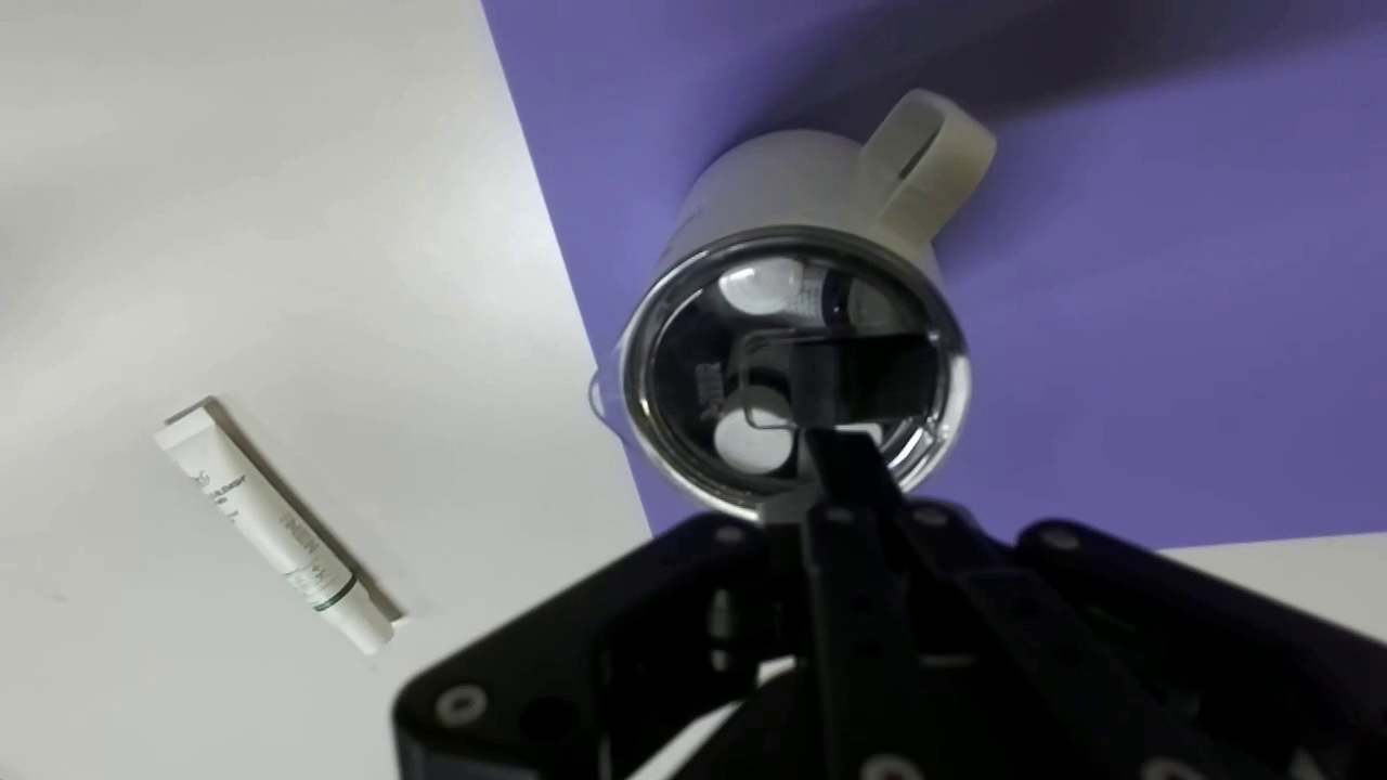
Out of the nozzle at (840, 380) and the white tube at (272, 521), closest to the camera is the nozzle.
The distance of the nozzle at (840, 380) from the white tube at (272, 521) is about 0.290 meters.
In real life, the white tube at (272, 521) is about 0.142 meters long.
